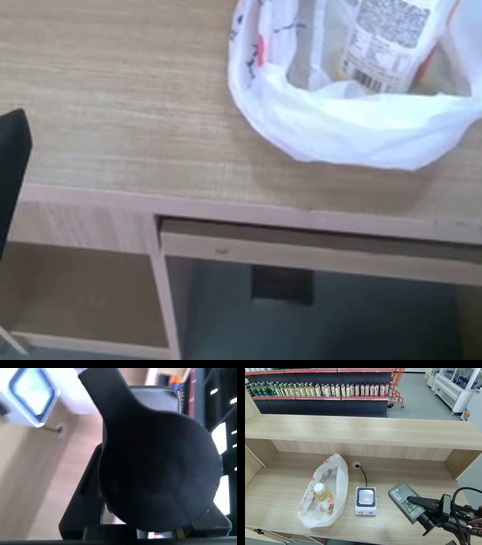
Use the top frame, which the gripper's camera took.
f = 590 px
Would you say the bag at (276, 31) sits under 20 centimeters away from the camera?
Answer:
No.
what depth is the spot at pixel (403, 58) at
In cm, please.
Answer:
40.9 centimeters.
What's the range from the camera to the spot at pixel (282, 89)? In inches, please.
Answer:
14.6 inches.
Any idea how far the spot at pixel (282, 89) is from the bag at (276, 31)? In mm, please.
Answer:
60 millimeters.
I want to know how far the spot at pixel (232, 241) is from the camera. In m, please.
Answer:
0.502 meters.
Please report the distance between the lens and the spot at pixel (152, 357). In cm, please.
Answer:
99.7 centimeters.
